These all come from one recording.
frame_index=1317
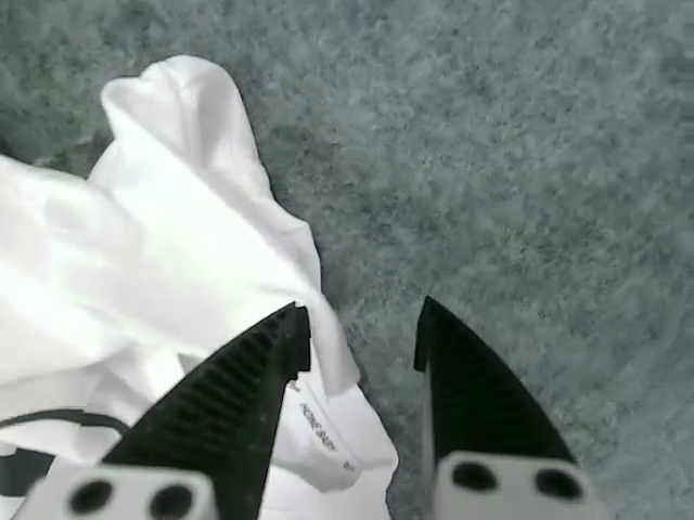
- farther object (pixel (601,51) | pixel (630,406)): Pixel (630,406).
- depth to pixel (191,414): 9 cm.
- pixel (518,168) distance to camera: 16 cm.
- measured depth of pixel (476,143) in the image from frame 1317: 16 cm.
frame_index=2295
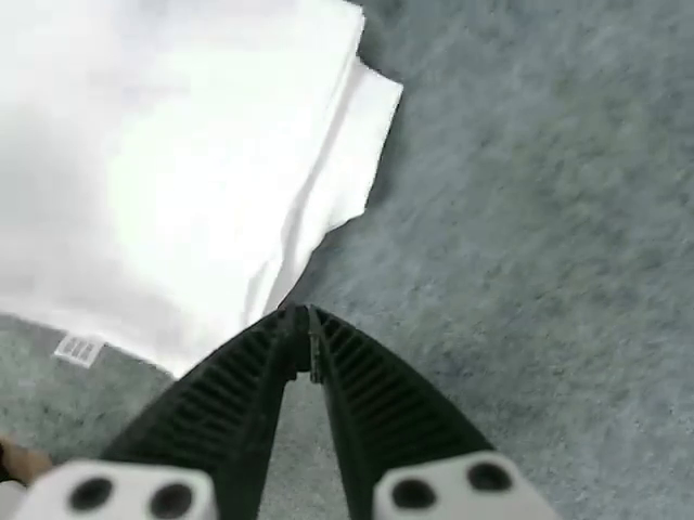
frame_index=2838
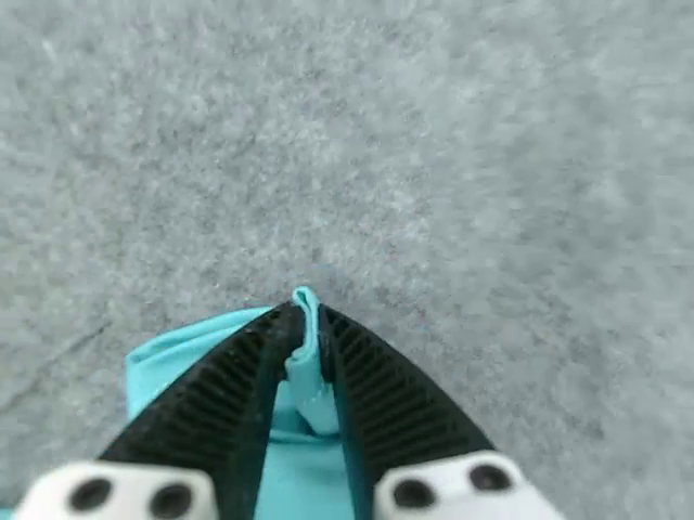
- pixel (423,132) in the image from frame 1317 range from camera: 16 cm.
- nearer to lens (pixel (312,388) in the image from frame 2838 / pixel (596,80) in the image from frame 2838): Pixel (312,388) in the image from frame 2838.
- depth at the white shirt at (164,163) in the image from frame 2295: 19 cm.
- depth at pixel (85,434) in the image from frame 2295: 24 cm.
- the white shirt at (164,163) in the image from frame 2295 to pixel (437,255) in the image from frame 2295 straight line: 12 cm.
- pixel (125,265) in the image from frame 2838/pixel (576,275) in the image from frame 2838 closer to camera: Pixel (125,265) in the image from frame 2838.
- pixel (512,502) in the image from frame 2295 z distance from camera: 7 cm.
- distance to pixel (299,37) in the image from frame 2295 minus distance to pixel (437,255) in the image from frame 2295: -4 cm.
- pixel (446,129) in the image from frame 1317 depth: 16 cm.
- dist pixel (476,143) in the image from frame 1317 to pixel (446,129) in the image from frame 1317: 1 cm.
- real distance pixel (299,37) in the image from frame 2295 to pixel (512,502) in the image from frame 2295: 16 cm.
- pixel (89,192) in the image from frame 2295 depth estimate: 20 cm.
